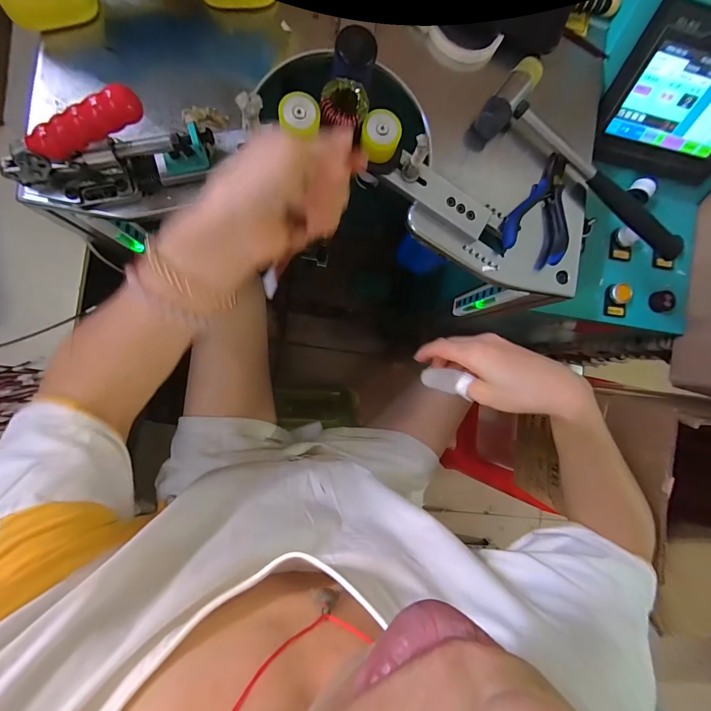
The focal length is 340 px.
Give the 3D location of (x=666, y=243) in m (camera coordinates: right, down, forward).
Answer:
(0.330, -0.120, 0.361)

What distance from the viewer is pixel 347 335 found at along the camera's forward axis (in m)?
1.058

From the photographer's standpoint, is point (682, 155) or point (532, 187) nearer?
point (532, 187)

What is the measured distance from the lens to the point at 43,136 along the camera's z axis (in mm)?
241

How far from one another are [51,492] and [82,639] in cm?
9.1

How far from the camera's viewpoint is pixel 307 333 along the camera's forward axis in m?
1.064

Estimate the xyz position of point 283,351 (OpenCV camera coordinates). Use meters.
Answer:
(-0.230, -0.014, 1.088)

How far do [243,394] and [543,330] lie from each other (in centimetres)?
66.8

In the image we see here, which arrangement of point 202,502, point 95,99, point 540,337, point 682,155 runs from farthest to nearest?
1. point 540,337
2. point 682,155
3. point 202,502
4. point 95,99

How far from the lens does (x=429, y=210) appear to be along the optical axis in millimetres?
347

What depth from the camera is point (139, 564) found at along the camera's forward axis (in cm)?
20.9

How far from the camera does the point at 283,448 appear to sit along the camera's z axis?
55.4 cm

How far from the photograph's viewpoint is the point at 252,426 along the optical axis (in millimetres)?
532

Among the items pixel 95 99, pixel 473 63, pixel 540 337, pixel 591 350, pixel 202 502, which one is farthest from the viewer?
pixel 540 337

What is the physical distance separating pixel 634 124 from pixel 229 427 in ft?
2.175

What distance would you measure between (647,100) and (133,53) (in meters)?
0.559

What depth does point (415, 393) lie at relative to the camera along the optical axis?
62.3 centimetres

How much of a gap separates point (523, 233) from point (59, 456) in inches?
18.44

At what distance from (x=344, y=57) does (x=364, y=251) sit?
2.291 ft

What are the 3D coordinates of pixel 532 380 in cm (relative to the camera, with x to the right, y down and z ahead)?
(15.3, 2.2, 29.3)

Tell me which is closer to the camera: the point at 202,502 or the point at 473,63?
the point at 202,502

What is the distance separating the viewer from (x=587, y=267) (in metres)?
0.479

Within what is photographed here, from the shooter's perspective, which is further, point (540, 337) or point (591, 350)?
point (540, 337)
